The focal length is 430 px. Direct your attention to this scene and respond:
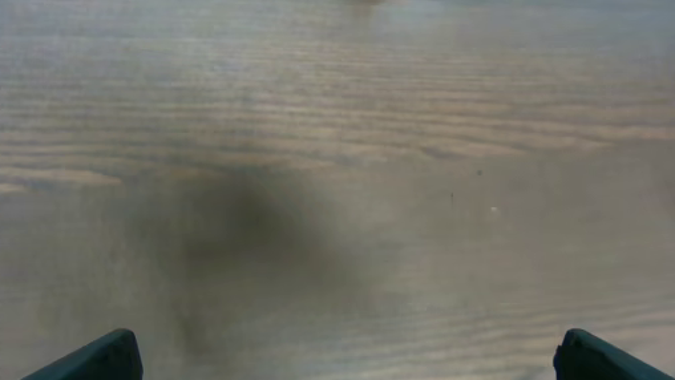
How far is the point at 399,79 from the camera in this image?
0.413 metres

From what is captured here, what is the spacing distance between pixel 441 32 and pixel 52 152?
0.372 metres

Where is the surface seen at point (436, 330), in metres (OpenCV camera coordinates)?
(0.072, 0.102, 0.310)

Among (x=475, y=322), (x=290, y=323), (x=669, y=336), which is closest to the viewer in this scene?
(x=290, y=323)

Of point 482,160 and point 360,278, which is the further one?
point 482,160

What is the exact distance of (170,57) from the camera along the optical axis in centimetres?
37.8

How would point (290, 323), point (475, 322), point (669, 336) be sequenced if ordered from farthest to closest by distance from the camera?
1. point (669, 336)
2. point (475, 322)
3. point (290, 323)

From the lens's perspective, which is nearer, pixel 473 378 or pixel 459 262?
pixel 473 378

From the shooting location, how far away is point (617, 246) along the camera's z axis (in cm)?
37.0

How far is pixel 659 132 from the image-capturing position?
1.465ft

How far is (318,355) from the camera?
11.33 inches

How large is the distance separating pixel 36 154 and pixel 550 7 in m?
0.545

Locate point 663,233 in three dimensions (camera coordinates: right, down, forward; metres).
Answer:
(0.299, 0.040, 0.386)

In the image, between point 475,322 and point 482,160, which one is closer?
point 475,322

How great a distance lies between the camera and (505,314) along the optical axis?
32.4cm

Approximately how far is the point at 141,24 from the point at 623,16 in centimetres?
55.1

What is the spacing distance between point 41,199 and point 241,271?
0.148m

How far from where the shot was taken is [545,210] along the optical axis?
37.4cm

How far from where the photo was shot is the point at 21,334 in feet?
0.866

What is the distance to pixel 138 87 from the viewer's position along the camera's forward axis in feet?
1.178

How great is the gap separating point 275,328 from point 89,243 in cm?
14.0

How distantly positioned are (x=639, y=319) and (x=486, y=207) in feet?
0.497

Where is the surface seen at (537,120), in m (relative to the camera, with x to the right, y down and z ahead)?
(0.196, -0.068, 0.421)
